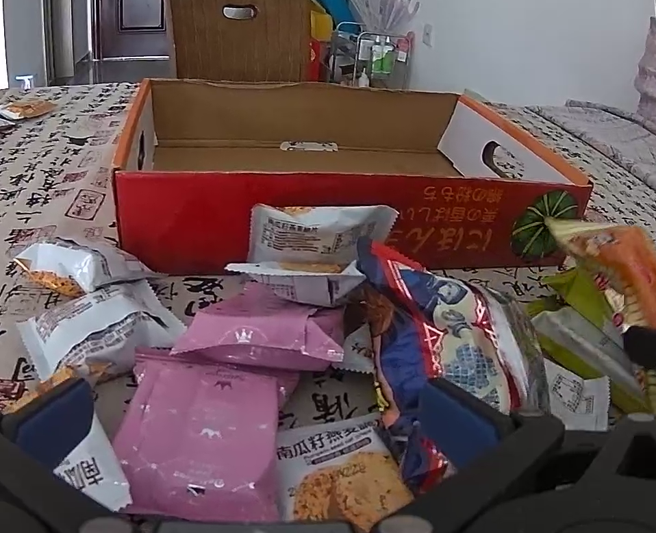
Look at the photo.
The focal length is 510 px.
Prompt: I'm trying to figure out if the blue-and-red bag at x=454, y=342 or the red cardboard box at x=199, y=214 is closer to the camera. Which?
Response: blue-and-red bag

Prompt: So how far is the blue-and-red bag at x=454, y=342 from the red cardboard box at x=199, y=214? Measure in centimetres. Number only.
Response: 15.7

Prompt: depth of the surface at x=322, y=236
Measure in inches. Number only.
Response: 10.6

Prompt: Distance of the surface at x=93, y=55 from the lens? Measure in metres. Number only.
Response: 4.058

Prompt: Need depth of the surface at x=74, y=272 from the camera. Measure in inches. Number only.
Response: 9.5

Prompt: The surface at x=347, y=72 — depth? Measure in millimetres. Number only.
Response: 2256

